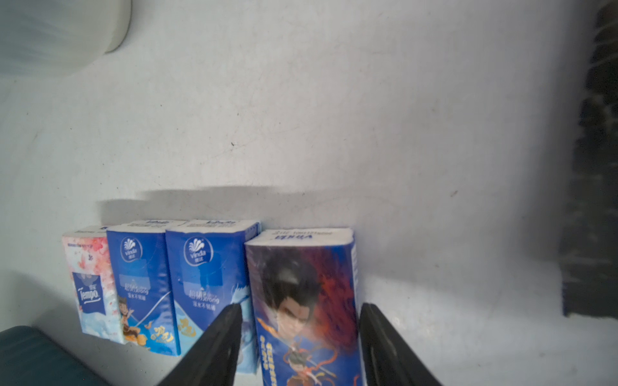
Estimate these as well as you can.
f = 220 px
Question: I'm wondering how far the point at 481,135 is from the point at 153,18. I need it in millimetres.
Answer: ~193 mm

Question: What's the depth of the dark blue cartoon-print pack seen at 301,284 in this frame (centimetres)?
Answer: Maybe 9.6 cm.

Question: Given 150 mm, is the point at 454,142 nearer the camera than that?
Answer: yes

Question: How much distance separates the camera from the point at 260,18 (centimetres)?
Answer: The depth is 11.5 cm.

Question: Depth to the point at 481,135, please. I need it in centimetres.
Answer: I'd estimate 9.1 cm.

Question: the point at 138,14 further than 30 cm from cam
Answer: no

